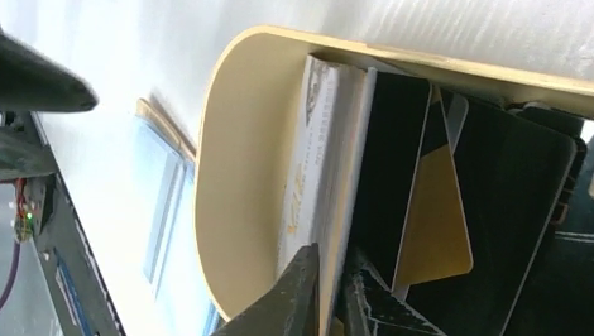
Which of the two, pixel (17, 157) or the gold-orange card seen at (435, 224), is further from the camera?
pixel (17, 157)

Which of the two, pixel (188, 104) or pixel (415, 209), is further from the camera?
pixel (188, 104)

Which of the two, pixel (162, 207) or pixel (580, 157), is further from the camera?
pixel (162, 207)

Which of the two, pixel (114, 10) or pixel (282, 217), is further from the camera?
pixel (114, 10)

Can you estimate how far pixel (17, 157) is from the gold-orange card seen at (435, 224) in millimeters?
152

